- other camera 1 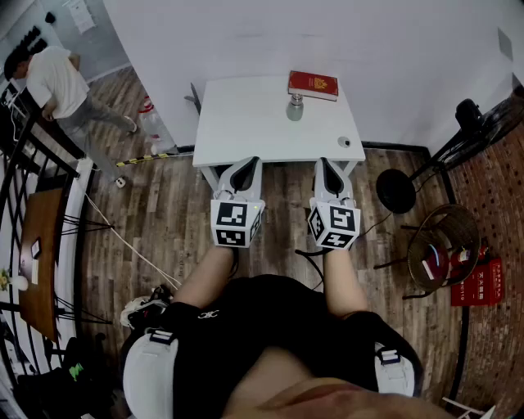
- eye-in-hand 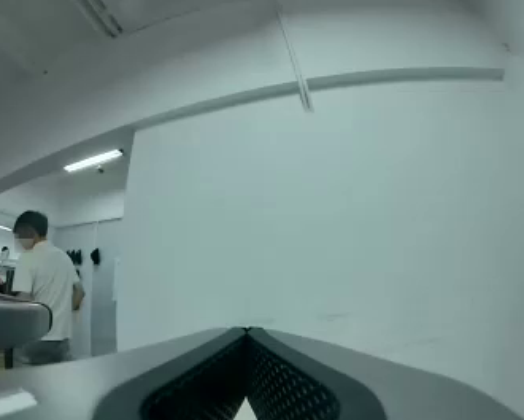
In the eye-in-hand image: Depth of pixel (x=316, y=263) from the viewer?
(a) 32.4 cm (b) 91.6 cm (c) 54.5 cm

b

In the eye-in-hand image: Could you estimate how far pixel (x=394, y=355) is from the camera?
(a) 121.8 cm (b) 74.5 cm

b

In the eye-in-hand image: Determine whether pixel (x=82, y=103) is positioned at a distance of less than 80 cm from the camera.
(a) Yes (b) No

b

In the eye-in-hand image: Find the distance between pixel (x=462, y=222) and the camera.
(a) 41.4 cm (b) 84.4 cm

b

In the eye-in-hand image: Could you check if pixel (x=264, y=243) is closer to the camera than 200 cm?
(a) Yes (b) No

a

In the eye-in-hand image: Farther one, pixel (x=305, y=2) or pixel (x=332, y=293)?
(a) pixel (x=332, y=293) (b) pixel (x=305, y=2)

b

